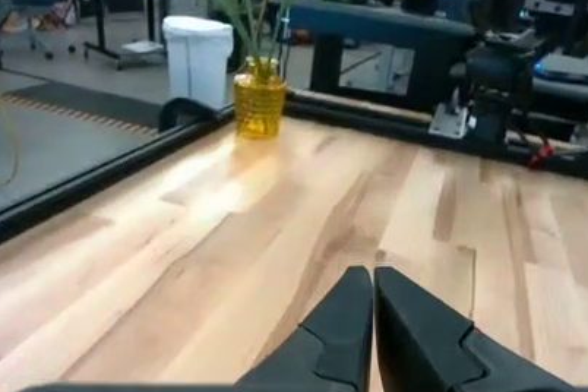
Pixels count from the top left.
Prompt: I'm wondering whether the yellow vase is less wide than 4.9 inches. True or false?
Response: true

Prompt: What does the yellow vase measure lengthwise in inches?
Response: roughly 3.8 inches

